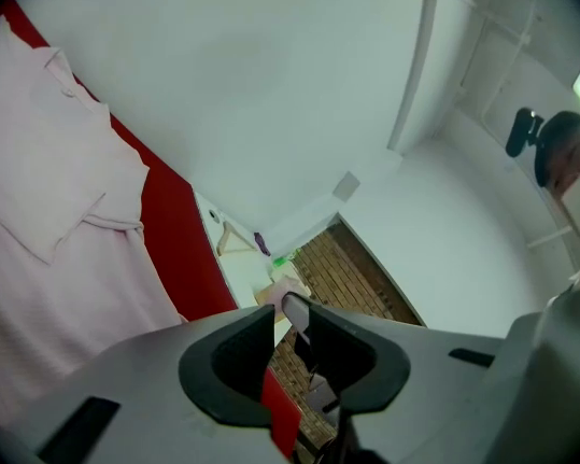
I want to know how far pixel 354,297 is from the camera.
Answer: About 47.5 in.
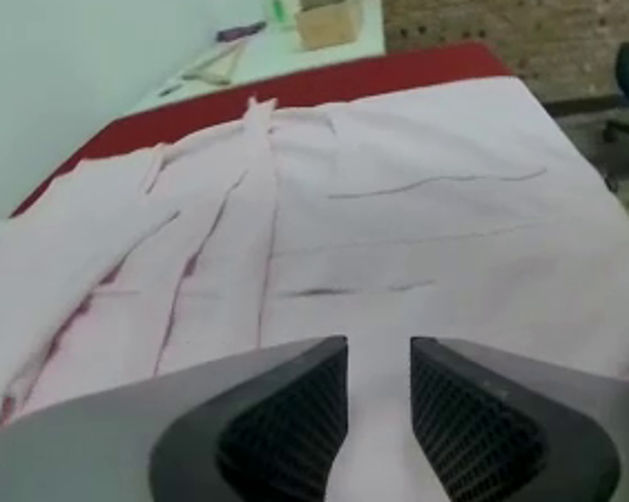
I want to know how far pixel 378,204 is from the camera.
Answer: About 9.6 in.
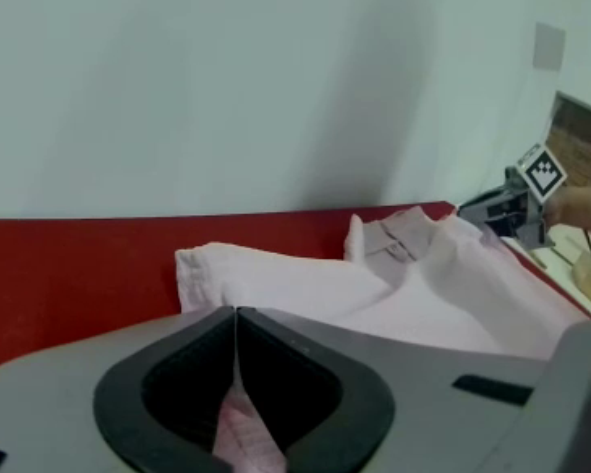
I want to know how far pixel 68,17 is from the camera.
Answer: About 2.7 in.
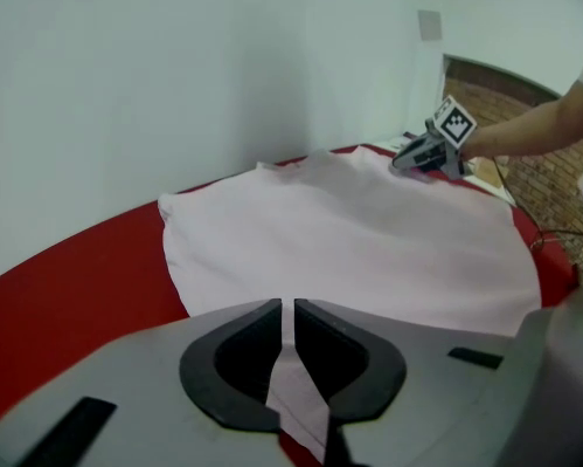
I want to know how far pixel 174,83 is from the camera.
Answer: About 7.2 in.
